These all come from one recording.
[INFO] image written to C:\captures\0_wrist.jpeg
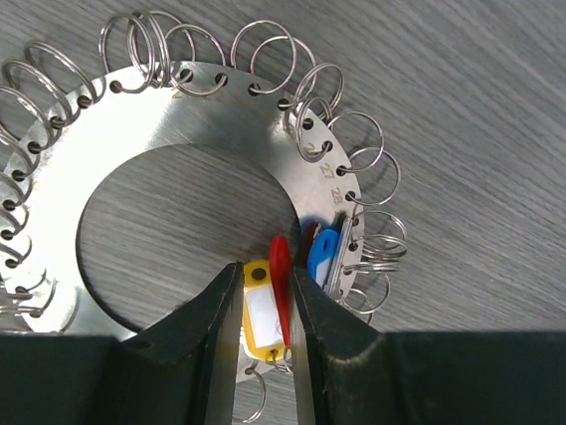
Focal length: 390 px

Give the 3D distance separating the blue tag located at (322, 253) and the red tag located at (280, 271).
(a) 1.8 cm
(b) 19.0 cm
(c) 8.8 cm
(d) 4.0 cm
(a) 1.8 cm
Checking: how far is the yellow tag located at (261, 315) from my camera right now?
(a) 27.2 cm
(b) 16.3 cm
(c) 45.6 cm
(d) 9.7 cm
(b) 16.3 cm
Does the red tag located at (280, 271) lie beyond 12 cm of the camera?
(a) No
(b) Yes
(b) Yes
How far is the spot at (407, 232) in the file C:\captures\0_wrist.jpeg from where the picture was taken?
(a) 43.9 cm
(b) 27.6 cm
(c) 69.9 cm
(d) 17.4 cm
(d) 17.4 cm
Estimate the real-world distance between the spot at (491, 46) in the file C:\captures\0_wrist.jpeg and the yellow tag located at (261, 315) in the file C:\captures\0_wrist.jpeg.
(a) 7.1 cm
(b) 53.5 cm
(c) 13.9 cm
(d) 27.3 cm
(c) 13.9 cm
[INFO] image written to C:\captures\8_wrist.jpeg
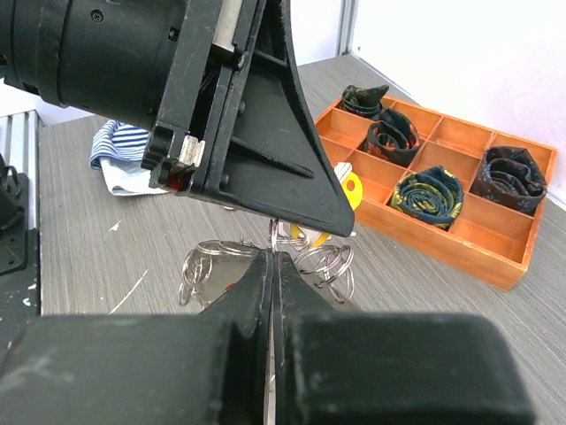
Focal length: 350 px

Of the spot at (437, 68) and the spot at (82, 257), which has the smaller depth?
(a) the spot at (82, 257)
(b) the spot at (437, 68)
(a) the spot at (82, 257)
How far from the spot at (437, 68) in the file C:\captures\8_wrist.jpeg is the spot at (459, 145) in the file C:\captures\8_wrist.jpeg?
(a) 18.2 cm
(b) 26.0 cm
(a) 18.2 cm
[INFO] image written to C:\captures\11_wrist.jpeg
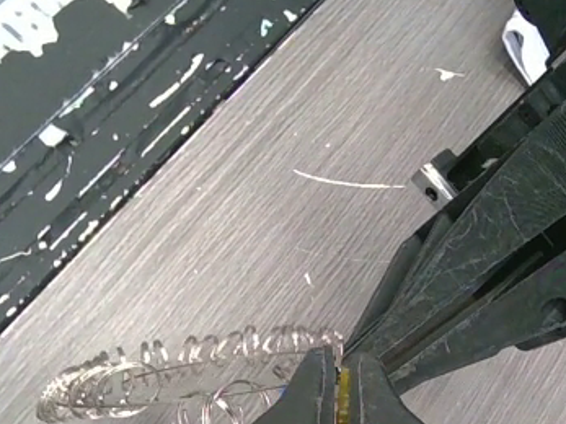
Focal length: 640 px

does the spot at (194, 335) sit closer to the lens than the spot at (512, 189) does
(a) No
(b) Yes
(a) No
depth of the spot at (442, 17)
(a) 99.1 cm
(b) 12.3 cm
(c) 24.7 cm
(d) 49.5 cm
(d) 49.5 cm
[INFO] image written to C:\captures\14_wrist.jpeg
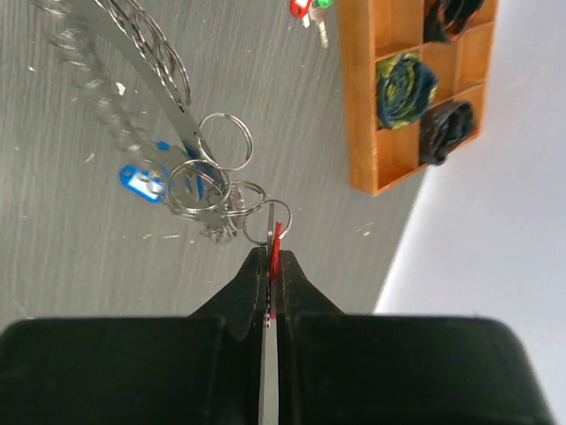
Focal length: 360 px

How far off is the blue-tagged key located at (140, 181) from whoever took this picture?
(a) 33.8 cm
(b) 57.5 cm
(a) 33.8 cm
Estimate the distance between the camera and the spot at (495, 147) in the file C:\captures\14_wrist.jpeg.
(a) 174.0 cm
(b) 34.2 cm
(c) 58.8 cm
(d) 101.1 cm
(c) 58.8 cm
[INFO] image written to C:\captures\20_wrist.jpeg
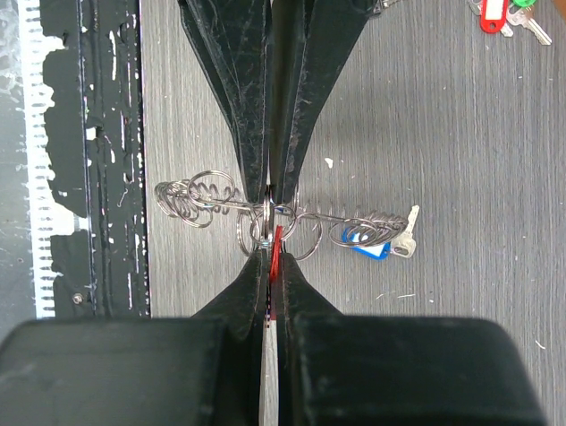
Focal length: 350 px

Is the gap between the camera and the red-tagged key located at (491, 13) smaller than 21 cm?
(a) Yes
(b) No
(b) No
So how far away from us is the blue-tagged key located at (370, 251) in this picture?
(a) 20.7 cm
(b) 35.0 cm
(b) 35.0 cm
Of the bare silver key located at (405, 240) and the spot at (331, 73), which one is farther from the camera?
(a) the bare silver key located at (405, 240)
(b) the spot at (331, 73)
(a) the bare silver key located at (405, 240)
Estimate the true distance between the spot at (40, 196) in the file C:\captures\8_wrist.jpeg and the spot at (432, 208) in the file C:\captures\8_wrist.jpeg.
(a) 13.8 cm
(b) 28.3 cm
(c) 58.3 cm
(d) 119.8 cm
(c) 58.3 cm
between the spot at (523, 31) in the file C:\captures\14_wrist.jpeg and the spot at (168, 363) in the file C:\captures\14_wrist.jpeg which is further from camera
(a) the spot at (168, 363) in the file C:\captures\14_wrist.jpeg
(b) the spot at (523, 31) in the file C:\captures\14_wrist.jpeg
(b) the spot at (523, 31) in the file C:\captures\14_wrist.jpeg
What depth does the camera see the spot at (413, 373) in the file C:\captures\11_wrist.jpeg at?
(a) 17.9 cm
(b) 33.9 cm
(a) 17.9 cm
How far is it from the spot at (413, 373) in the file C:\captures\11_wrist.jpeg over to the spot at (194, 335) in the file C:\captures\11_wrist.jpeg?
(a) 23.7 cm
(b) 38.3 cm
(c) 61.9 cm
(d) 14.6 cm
(a) 23.7 cm
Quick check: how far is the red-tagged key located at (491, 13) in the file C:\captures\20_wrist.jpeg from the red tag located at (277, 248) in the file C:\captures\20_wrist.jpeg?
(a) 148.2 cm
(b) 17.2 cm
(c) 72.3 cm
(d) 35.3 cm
(d) 35.3 cm
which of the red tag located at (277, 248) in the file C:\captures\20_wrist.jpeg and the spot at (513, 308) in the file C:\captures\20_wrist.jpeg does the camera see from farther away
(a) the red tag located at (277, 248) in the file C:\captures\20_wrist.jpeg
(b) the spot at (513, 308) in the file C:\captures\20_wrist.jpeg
(b) the spot at (513, 308) in the file C:\captures\20_wrist.jpeg
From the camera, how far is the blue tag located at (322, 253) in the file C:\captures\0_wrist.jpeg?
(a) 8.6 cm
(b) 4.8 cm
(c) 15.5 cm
(c) 15.5 cm
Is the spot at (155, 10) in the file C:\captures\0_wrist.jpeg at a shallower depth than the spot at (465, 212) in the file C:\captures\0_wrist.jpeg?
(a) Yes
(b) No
(a) Yes
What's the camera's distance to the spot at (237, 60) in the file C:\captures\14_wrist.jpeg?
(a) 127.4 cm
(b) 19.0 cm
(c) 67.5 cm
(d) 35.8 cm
(d) 35.8 cm
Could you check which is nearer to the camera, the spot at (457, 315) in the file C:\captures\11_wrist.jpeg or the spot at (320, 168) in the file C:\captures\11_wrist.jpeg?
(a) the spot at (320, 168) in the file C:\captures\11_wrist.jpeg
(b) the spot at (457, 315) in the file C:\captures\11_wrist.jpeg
(b) the spot at (457, 315) in the file C:\captures\11_wrist.jpeg
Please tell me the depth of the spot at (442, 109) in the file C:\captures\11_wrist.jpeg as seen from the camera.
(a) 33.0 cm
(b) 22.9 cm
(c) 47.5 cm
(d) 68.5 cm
(c) 47.5 cm
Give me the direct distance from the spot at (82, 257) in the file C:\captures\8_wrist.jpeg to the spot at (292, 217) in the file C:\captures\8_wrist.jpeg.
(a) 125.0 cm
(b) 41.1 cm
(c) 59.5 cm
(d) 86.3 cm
(b) 41.1 cm
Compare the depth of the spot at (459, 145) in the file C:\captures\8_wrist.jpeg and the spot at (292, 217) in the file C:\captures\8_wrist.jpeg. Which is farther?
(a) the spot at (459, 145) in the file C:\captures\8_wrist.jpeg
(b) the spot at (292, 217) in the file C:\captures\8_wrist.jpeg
(a) the spot at (459, 145) in the file C:\captures\8_wrist.jpeg
